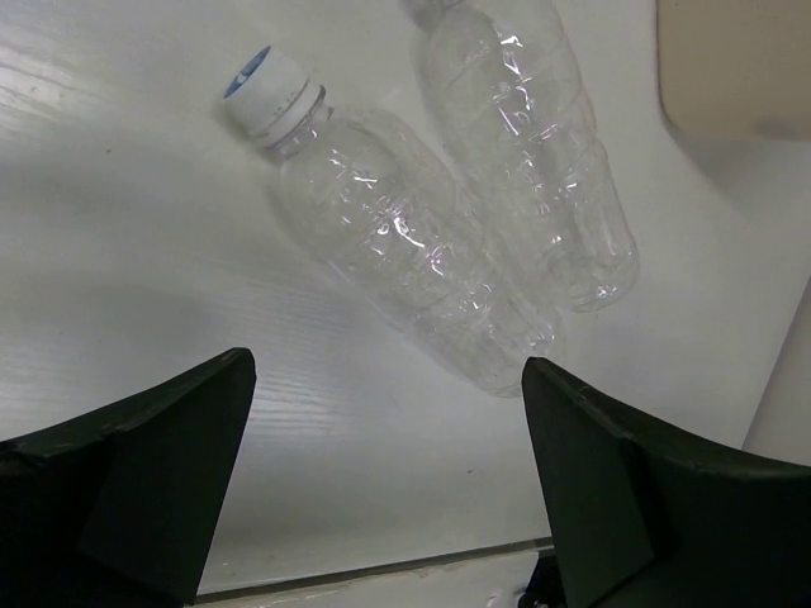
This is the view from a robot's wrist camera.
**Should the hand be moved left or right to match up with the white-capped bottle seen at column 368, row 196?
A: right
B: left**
B

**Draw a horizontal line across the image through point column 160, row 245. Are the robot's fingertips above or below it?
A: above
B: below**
B

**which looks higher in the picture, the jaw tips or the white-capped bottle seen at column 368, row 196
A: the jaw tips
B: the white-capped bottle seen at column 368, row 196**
B

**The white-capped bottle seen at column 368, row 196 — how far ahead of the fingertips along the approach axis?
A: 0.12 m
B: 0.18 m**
A

